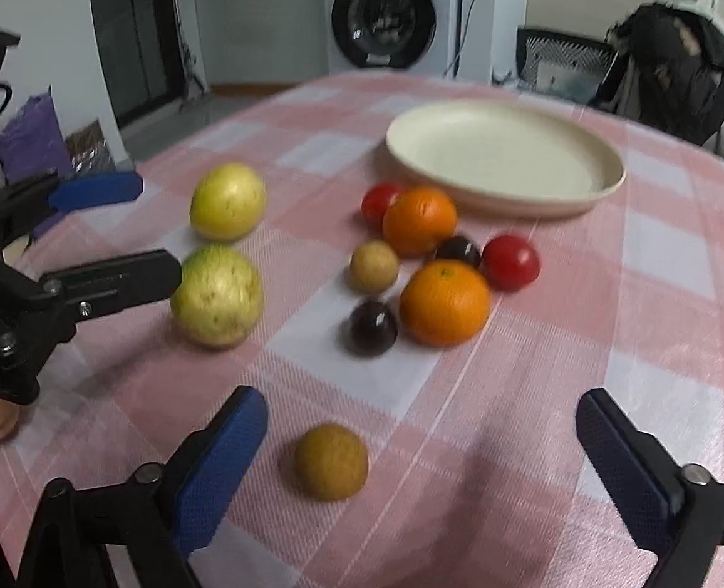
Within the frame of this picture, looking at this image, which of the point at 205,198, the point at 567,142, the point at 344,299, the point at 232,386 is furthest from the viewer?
the point at 567,142

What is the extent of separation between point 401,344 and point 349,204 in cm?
10.5

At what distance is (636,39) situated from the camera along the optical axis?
0.65m

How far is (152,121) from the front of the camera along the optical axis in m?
1.73

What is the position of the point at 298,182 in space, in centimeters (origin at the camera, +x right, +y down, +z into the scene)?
(-4.3, -7.2, 24.2)

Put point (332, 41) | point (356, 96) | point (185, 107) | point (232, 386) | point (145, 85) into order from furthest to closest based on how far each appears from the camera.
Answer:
point (185, 107)
point (145, 85)
point (332, 41)
point (356, 96)
point (232, 386)

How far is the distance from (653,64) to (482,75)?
61.7 centimetres

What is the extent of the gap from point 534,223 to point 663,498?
17.2 centimetres

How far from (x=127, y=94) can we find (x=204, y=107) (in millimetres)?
467

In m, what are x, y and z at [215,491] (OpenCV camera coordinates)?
(-0.034, 0.043, 0.073)

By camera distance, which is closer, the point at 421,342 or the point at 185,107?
the point at 421,342

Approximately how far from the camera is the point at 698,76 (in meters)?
0.55

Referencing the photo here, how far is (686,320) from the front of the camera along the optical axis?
0.443 feet

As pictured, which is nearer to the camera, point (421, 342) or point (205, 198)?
point (421, 342)

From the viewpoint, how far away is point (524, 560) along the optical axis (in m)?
0.08

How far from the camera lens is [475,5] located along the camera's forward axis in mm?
956

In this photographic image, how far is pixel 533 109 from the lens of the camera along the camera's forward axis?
0.28 m

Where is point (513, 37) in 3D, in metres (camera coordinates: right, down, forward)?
(0.548, -0.997, 1.153)

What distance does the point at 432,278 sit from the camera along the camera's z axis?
0.444ft

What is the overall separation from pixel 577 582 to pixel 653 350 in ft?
0.34

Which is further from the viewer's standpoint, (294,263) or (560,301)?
(294,263)

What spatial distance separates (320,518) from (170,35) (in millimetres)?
2332

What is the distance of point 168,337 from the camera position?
15.6 cm
